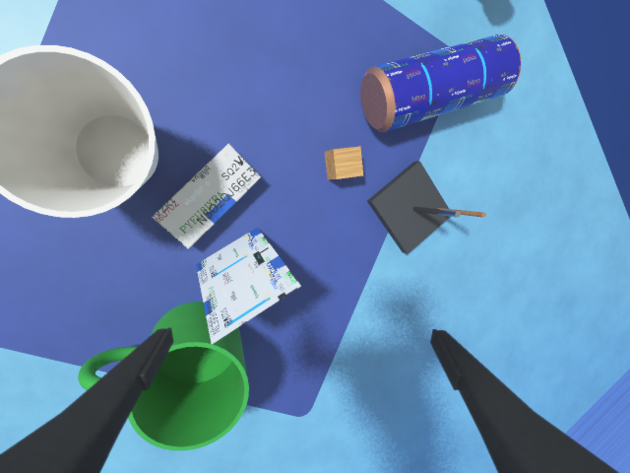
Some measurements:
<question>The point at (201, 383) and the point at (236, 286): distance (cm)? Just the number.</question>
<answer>12.6</answer>
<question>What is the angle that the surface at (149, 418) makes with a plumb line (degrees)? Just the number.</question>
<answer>0</answer>
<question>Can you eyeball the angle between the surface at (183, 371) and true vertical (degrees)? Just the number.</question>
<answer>90</answer>
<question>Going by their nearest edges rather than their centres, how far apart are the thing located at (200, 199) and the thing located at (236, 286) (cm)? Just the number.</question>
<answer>1.7</answer>
